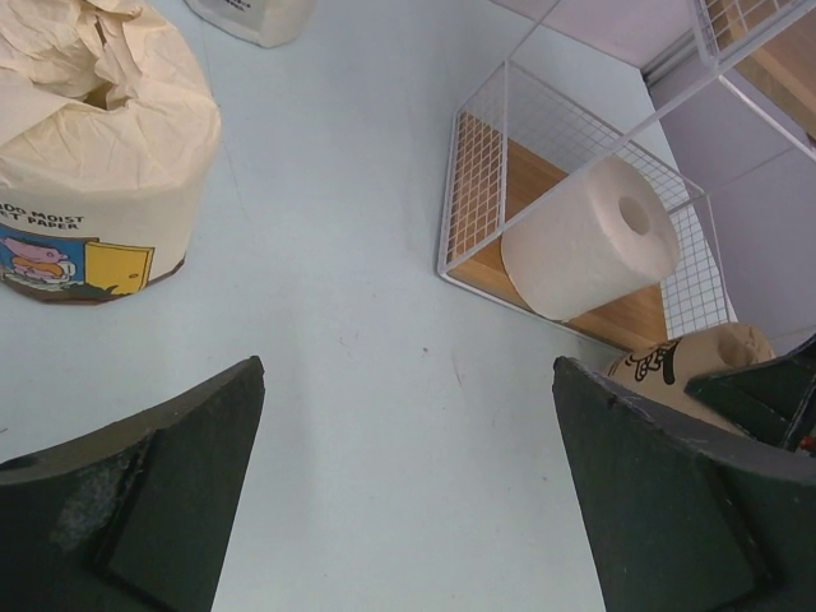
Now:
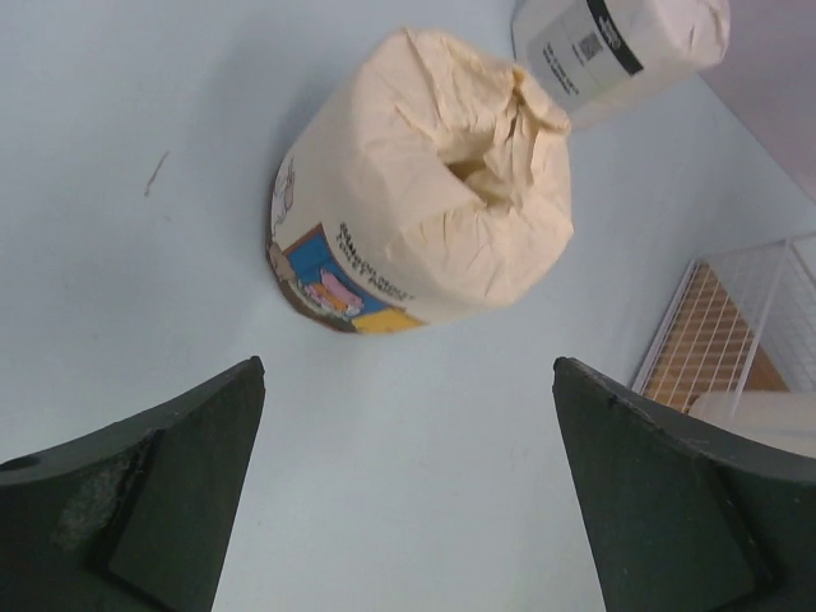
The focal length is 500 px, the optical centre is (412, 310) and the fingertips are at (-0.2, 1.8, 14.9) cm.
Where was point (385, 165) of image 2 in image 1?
out of view
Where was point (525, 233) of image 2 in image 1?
[161, 120]
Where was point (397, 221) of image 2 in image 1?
out of view
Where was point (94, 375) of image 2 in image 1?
out of view
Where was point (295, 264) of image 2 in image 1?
out of view
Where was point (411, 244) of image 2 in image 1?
[20, 164]
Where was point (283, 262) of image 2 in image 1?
out of view
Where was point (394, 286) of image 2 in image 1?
[51, 214]
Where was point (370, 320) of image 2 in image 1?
[99, 272]
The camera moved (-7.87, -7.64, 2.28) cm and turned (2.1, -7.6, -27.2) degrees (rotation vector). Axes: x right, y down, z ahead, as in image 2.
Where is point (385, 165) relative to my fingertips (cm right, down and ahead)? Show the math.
Match in image 1: out of view, so can't triangulate
Estimated depth ≈ 17.2 cm
Right of the camera = (x − centre x) × depth ÷ focal length = (385 − 412) × 17.2 ÷ 500 = -0.9 cm
Down from the camera = (y − centre y) × depth ÷ focal length = (165 − 310) × 17.2 ÷ 500 = -5.0 cm
From the fingertips = (right, down, depth) − fingertips = (-0.9, -5.0, 17.2) − (-0.2, 1.8, 14.9) = (-0.7, -6.8, 2.3) cm
If I closed now, would that point be between the fingertips? no
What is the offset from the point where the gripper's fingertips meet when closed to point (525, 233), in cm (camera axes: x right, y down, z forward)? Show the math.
Match in image 1: (161, 120)
Lens distortion: small
Corrected for the turn = (161, 120) rotated by (-2.1, 7.6, 27.2) degrees = (342, 75)
Shift in x = 342 − 525 = -183 px
Pixels from centre = 342 − 412 = -70 px
Depth = (focal length × move right − pixels from centre × move ahead) ÷ shift = (500 × (-7.87) − (-70) × 2.28) ÷ (-183) = (-3935 − (-159.6)) ÷ (-183) = -3775.4 ÷ (-183) = 20.6 cm
Right of the camera = (x − centre x) × depth ÷ focal length = (525 − 412) × 20.6 ÷ 500 = 4.7 cm
Down from the camera = (y − centre y) × depth ÷ focal length = (233 − 310) × 20.6 ÷ 500 = -3.2 cm
From the fingertips = (right, down, depth) − fingertips = (4.7, -3.2, 20.6) − (-0.2, 1.8, 14.9) = (4.9, -5.0, 5.7) cm
If I closed now, would that point be between the fingertips? no
